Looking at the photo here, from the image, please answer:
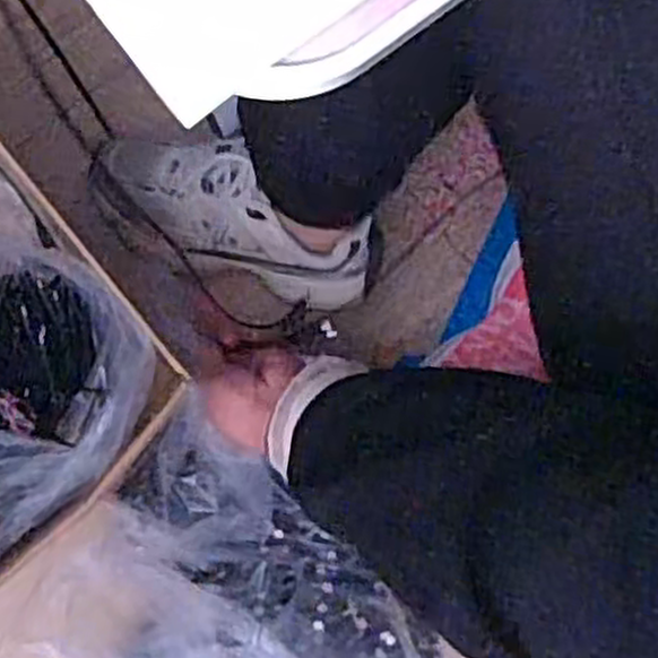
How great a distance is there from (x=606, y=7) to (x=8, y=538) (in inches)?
17.88

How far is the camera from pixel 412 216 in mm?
833

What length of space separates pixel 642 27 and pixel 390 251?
15.52 inches

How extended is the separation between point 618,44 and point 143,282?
412 mm

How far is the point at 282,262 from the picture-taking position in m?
0.726

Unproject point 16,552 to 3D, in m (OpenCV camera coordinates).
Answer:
(-0.198, 0.141, 0.556)

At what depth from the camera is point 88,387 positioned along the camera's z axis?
69.5 centimetres

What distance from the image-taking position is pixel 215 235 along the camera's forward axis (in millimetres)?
718

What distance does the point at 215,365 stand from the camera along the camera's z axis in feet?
2.072

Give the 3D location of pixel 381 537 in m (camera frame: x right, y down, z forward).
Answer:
(0.021, 0.093, 0.425)

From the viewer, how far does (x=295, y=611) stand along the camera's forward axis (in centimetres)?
70.5

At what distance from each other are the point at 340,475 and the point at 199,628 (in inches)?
12.24

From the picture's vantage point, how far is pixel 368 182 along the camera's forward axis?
0.692 m

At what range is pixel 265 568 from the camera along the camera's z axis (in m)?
0.713

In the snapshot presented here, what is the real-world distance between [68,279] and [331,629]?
0.342 m

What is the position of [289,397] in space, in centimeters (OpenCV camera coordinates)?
(-2.5, 4.0, 54.3)

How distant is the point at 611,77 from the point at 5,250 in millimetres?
518

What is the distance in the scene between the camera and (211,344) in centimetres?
64.3
